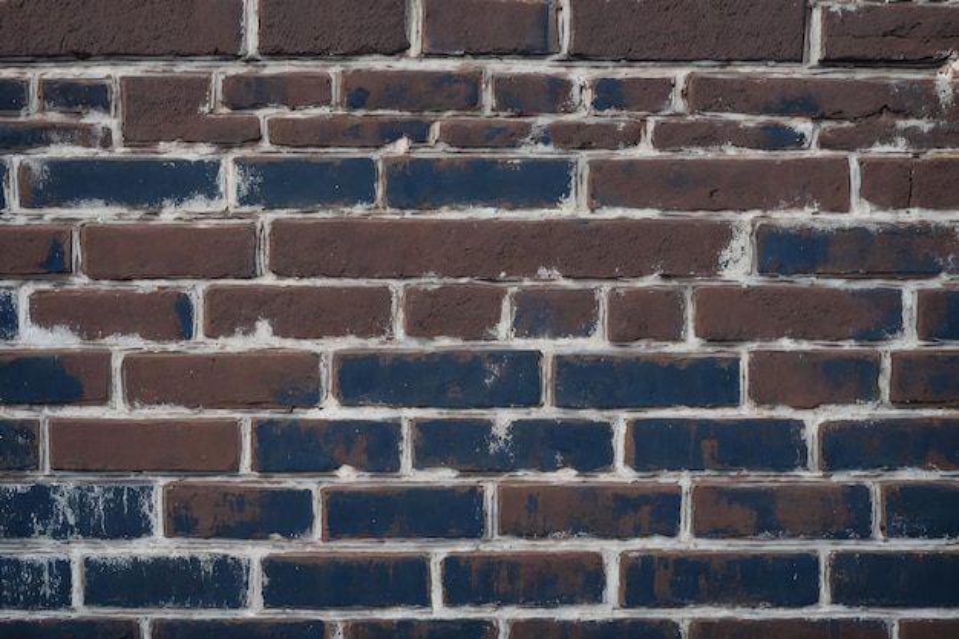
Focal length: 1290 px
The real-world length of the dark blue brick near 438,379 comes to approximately 0.7 feet.
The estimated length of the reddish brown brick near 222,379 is 0.7 feet.
